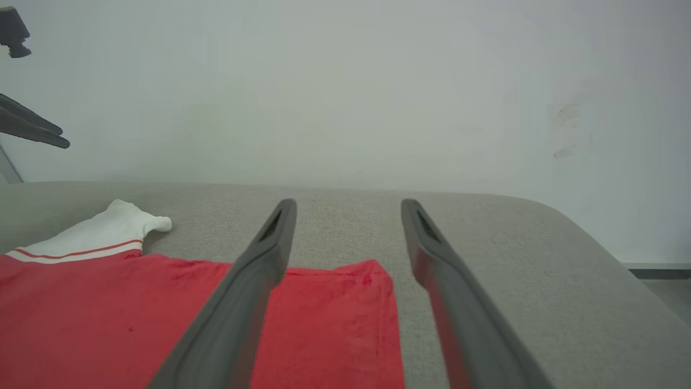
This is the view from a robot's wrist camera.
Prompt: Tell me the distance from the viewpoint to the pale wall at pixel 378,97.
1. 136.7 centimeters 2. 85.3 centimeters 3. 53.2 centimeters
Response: 3

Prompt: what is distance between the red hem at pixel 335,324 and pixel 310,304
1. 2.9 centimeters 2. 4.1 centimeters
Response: 1

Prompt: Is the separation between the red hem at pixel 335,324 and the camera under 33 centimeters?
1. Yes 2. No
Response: 1

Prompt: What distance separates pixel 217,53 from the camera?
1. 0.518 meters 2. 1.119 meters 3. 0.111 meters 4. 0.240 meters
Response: 1

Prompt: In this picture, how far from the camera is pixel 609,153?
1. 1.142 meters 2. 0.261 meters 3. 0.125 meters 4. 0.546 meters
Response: 4

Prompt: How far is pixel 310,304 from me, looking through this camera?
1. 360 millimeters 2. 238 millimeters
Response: 2

